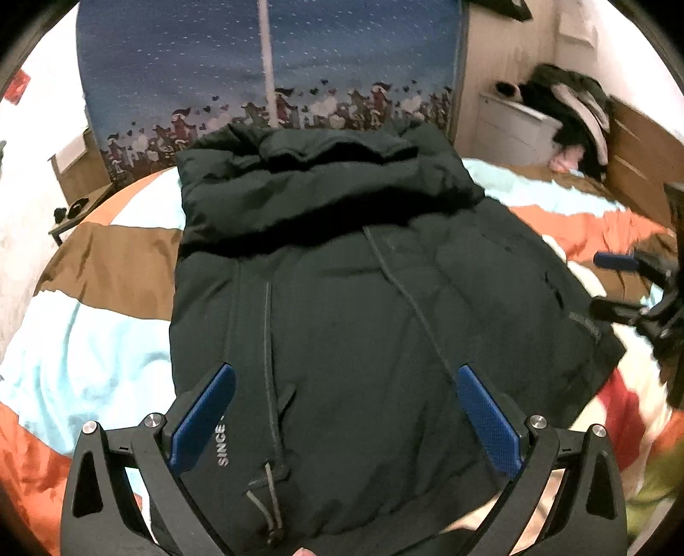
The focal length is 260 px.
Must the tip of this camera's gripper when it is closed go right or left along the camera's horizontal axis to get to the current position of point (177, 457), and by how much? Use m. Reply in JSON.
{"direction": "left", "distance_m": 0.049}

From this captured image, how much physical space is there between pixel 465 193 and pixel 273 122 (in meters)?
0.730

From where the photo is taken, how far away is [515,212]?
1.360 ft

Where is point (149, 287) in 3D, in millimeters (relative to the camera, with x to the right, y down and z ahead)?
(-248, -1, 269)

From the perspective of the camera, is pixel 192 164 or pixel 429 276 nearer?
pixel 429 276

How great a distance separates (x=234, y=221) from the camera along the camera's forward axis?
0.287 meters

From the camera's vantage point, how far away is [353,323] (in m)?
0.220

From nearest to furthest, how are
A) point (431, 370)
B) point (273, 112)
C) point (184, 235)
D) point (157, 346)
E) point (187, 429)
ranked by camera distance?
point (187, 429), point (431, 370), point (157, 346), point (184, 235), point (273, 112)

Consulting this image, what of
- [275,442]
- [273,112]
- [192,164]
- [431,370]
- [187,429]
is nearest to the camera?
[187,429]

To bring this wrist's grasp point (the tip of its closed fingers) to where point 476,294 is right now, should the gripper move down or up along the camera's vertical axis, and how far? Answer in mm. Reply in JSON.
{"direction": "up", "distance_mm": 29}

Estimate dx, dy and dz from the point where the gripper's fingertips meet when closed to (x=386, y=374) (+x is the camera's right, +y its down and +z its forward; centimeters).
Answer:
(3.2, 2.9, 5.4)

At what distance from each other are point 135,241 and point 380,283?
350mm

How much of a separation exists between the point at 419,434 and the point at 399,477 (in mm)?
34

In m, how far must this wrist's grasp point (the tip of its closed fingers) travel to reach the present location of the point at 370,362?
0.067

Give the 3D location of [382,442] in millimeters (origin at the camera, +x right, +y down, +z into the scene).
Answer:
(26, 101, 150)

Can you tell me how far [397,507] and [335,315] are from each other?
163 millimetres

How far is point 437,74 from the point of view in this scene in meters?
0.769

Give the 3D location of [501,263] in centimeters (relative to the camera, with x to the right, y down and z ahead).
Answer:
(18.7, -2.9, 26.9)

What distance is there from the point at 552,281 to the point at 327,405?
31.2cm

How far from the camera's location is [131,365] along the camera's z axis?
0.220 metres

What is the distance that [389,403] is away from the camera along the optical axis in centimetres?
16.9

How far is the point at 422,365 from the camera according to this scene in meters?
0.193

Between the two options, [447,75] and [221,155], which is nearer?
[221,155]

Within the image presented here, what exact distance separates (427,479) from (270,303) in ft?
0.666

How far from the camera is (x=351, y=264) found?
0.284m

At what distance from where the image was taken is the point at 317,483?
132 mm
